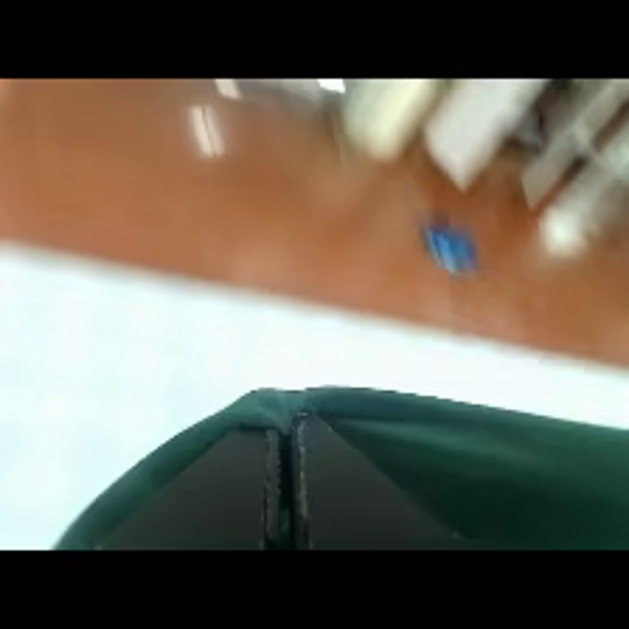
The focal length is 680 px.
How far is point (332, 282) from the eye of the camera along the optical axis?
2.758 feet

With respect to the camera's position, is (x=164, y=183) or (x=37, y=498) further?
(x=164, y=183)

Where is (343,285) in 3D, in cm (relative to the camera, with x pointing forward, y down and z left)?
(84.4, -5.1, -6.3)

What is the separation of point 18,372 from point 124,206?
10.36 inches

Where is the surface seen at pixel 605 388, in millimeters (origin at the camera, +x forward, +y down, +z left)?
(932, 88, -431)

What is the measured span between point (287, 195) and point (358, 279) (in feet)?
0.52

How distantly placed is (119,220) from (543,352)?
23.02 inches

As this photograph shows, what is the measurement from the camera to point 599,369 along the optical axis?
955 millimetres

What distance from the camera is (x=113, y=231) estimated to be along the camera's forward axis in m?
0.75

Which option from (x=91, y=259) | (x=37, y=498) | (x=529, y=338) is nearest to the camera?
(x=37, y=498)

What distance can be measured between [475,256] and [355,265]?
8.96 inches

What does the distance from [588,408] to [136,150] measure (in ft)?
2.22

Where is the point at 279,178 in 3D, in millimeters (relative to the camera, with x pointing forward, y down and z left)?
(932, -203, 19)

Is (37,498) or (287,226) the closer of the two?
(37,498)

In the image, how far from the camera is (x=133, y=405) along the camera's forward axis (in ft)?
2.04

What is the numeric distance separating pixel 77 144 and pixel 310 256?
315mm

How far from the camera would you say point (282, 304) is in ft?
2.56

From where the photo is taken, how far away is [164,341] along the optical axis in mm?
681

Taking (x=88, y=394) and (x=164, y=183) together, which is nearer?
(x=88, y=394)

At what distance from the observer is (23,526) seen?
515mm

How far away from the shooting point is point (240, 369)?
69.9 centimetres

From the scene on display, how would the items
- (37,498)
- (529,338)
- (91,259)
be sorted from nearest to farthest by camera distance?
(37,498)
(91,259)
(529,338)

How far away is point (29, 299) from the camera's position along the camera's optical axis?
2.124ft
